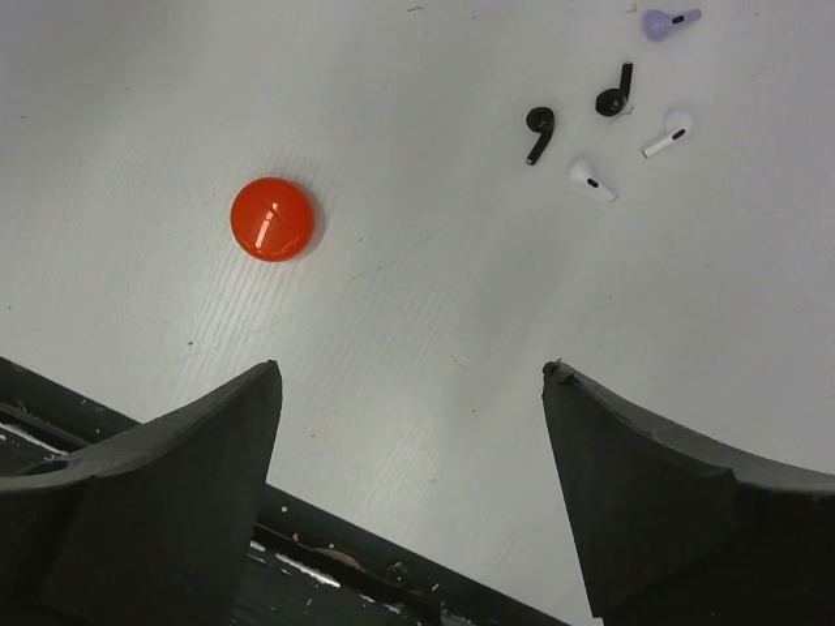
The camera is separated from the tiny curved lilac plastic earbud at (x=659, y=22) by 28.4 cm.
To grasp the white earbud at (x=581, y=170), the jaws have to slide right.
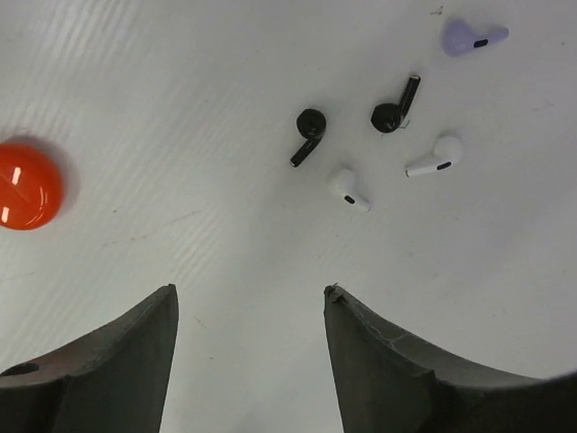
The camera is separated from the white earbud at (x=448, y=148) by 22.6 cm.
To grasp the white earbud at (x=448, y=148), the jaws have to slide right.
